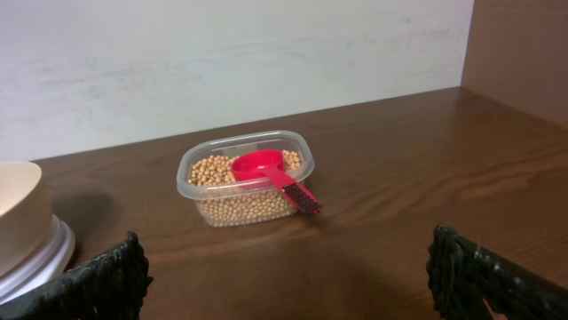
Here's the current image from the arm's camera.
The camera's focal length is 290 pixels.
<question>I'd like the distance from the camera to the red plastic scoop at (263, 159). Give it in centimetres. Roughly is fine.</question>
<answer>Close to 37 cm.</answer>
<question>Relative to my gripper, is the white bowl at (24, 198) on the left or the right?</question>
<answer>The answer is left.</answer>
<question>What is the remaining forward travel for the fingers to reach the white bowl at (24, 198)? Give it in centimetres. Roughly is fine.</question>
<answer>Around 15 cm to go.</answer>
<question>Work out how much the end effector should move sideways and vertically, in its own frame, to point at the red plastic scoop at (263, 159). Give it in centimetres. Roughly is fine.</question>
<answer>You'd move 2 cm left and 8 cm down.</answer>
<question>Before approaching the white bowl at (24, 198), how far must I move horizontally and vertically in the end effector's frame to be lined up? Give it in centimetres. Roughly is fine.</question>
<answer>Move 24 cm left and 7 cm down.</answer>
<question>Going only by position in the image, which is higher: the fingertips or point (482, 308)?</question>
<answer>The fingertips are higher in the image.</answer>
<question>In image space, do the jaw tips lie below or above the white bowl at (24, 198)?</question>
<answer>The jaw tips appear below the white bowl at (24, 198) in the shot.</answer>
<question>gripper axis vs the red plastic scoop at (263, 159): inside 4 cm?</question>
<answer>no</answer>
